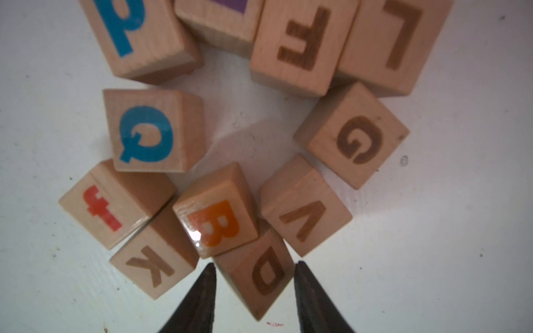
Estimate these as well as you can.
<question>I need the approach-axis distance from the fingertips to the letter block at (350, 132).</question>
<answer>The approach-axis offset between the TCP and the letter block at (350, 132) is 1.0 centimeters.</answer>
<question>How far to the left or right of where the gripper is pointing is the letter block at (350, 132)?</question>
<answer>The horizontal offset in the image from the tool tip to the letter block at (350, 132) is 3.6 centimeters right.</answer>
<question>Am I supposed to move up or down in my camera frame to point at the letter block at (350, 132)?</question>
<answer>To be aimed dead at the letter block at (350, 132), I should move in my camera view up.</answer>
